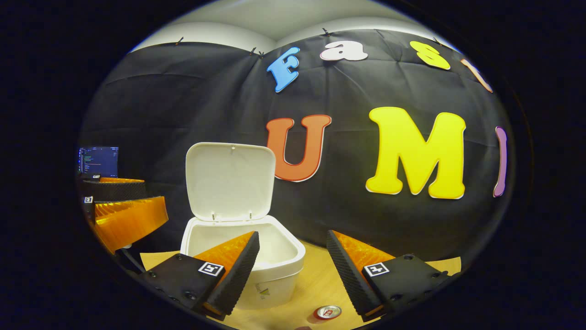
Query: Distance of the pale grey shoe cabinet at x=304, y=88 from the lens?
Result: I can't see the pale grey shoe cabinet here.
